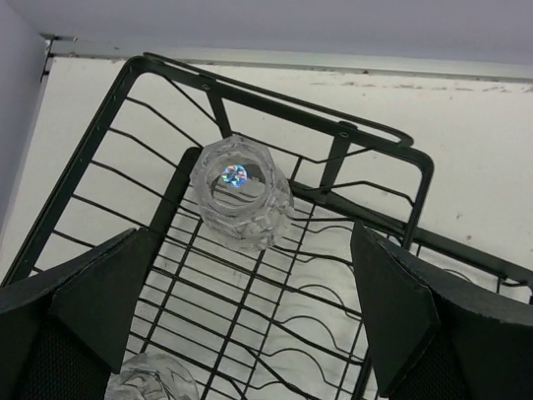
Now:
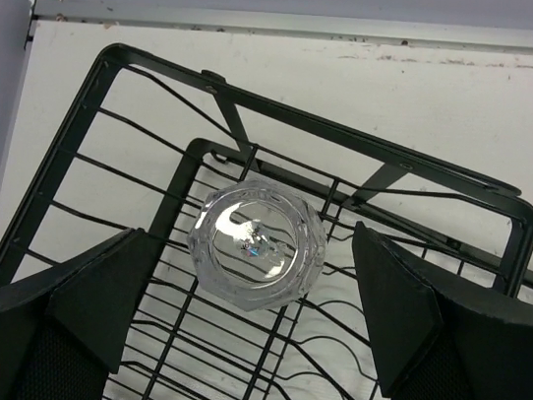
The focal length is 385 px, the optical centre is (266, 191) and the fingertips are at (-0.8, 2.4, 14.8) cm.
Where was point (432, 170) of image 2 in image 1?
[363, 135]
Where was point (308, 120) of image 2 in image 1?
[277, 105]
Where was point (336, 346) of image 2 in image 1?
[315, 325]
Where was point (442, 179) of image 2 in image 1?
[373, 144]
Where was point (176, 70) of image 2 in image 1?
[181, 73]
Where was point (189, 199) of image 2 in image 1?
[183, 203]
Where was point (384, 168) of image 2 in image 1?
[334, 144]
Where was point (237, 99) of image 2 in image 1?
[224, 92]
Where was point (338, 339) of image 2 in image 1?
[317, 319]
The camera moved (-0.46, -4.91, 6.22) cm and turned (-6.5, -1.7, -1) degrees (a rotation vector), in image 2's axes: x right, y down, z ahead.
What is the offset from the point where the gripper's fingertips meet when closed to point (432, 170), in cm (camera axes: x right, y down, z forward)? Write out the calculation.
Same point in image 1: (363, 135)
Lens distortion: small
Without the rotation = (363, 135) rotated by (6.5, 1.7, 1) degrees = (379, 91)
Disparity in y = 91 - 170 = -79 px
Pixels from centre = 91 - 191 = -100 px
Depth = (focal length · move down - pixels from centre · move ahead) / disparity = (385 · (-4.91) - (-100) · 6.22) / (-79) = (-1890.35 - (-622)) / (-79) = -1268.35 / (-79) = 16.1 cm
Right of the camera = (x - centre x) · depth / focal length = (432 - 266) · 16.1 / 385 = 6.9 cm
Down from the camera = (y - centre y) · depth / focal length = (170 - 191) · 16.1 / 385 = -0.9 cm
From the fingertips = (right, down, depth) - fingertips = (6.9, -0.9, 16.1) - (-0.8, 2.4, 14.8) = (7.7, -3.3, 1.3) cm
Is that point where the fingertips would close? no
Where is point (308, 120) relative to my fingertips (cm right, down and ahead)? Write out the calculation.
Same point in image 1: (277, 105)
Lens distortion: small
Without the rotation = (277, 105) rotated by (6.5, 1.7, 1) degrees = (291, 58)
Disparity in y = 58 - 120 = -62 px
Pixels from centre = 58 - 191 = -133 px
Depth = (focal length · move down - pixels from centre · move ahead) / disparity = (385 · (-4.91) - (-133) · 6.22) / (-62) = (-1890.35 - (-827.26)) / (-62) = -1063.09 / (-62) = 17.1 cm
Right of the camera = (x - centre x) · depth / focal length = (308 - 266) · 17.1 / 385 = 1.9 cm
Down from the camera = (y - centre y) · depth / focal length = (120 - 191) · 17.1 / 385 = -3.2 cm
From the fingertips = (right, down, depth) - fingertips = (1.9, -3.2, 17.1) - (-0.8, 2.4, 14.8) = (2.7, -5.6, 2.3) cm
Is that point where the fingertips would close? no
